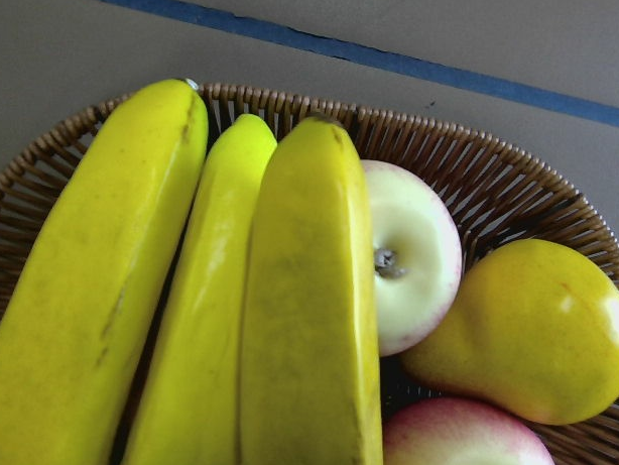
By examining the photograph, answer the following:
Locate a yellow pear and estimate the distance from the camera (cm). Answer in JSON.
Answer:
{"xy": [520, 330], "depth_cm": 17.5}

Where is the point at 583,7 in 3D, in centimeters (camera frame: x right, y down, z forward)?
(14.9, -12.3, 25.3)

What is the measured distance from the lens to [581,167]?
254 millimetres

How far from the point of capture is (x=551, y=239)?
223 millimetres

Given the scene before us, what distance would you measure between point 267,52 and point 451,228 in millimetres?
135

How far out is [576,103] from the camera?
0.830ft

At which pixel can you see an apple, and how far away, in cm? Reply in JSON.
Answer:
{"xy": [414, 252], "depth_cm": 16.8}

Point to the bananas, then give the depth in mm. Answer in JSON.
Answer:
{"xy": [299, 314], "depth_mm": 129}

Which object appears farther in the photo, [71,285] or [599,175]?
[599,175]

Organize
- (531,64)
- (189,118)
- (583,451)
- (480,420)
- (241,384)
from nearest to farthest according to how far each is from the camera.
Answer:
(241,384) < (189,118) < (480,420) < (583,451) < (531,64)

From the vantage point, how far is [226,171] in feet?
0.54

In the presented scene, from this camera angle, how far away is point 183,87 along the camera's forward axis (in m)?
0.17

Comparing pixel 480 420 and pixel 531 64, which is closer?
pixel 480 420

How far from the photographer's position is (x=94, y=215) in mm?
147

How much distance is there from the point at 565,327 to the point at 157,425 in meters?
0.14

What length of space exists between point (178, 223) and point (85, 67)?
130mm

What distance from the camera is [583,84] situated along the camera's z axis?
0.830 ft

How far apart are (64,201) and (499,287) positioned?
162 millimetres

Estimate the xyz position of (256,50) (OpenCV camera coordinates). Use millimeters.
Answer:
(-27, -94, 240)

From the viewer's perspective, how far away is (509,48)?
25.0cm
